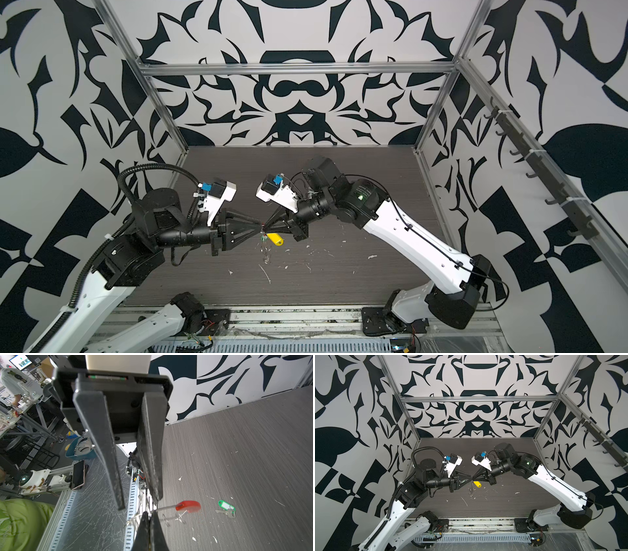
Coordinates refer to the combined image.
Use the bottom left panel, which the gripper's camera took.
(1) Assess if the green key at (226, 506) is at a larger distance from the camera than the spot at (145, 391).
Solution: yes
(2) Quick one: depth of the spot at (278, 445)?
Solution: About 40.1 centimetres from the camera.
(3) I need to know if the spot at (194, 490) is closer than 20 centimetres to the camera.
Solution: no
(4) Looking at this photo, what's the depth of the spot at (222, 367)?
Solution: The spot at (222, 367) sits about 49.1 centimetres away.
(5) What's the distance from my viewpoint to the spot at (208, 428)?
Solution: The camera is 53.9 centimetres from the spot at (208, 428).
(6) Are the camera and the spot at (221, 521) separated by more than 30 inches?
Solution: no
